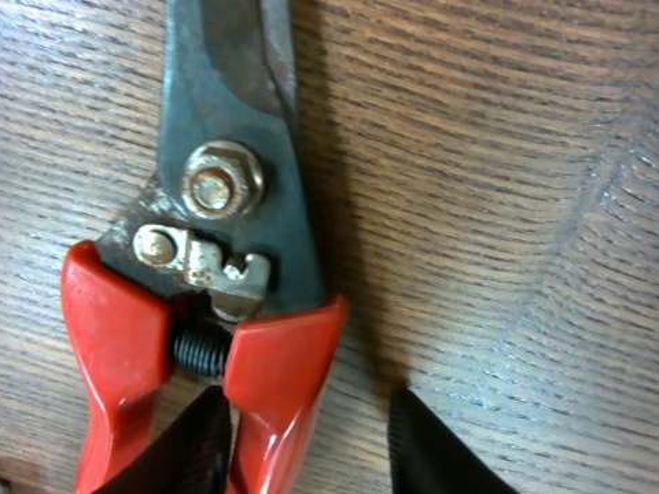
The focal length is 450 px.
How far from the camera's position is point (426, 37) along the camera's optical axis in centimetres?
6.9

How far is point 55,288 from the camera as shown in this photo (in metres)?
0.09

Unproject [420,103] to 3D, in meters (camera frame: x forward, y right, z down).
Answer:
(0.073, 0.015, -0.023)

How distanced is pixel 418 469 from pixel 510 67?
2.53 inches

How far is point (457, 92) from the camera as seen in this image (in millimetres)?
72

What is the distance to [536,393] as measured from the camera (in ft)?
0.31

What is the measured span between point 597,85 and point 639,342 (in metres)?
0.05

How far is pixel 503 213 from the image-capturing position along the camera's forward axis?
0.08 m

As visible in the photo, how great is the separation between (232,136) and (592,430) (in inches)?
3.78

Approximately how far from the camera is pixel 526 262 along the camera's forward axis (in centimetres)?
8.3

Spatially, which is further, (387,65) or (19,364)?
(19,364)

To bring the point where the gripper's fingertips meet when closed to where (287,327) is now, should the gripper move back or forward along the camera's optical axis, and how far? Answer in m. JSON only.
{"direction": "back", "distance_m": 0.019}

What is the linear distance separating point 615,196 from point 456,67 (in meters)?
0.04

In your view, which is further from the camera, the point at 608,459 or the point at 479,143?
the point at 608,459

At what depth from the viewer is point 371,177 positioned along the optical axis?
78mm

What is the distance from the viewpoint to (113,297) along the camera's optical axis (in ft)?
0.24

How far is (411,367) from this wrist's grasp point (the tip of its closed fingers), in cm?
2.3

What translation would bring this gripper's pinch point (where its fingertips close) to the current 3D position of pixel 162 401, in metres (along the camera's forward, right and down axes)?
(0.008, -0.035, 0.002)

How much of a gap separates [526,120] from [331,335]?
0.158 feet

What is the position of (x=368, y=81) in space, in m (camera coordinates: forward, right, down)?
(0.072, 0.006, -0.027)

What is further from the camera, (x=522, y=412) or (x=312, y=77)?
(x=522, y=412)

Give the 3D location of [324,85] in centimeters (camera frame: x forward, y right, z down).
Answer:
(7.2, -0.1, -2.6)

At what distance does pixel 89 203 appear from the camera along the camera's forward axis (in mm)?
83

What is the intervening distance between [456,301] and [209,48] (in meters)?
0.06

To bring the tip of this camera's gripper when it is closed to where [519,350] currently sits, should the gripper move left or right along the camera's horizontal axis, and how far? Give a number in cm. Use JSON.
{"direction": "right", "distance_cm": 4.2}
